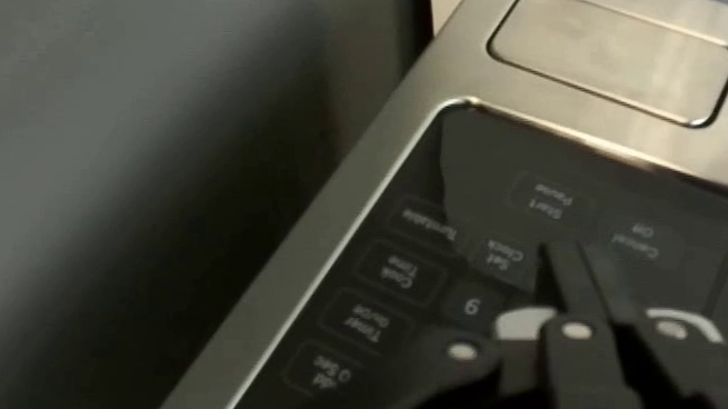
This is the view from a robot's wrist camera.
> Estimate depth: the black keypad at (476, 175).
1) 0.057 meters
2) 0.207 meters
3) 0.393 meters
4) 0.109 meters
2
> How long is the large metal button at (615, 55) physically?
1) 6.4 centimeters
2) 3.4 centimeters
1
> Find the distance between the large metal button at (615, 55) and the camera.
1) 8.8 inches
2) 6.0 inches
1
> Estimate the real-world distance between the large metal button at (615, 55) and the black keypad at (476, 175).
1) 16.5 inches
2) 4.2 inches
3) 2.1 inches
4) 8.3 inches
3
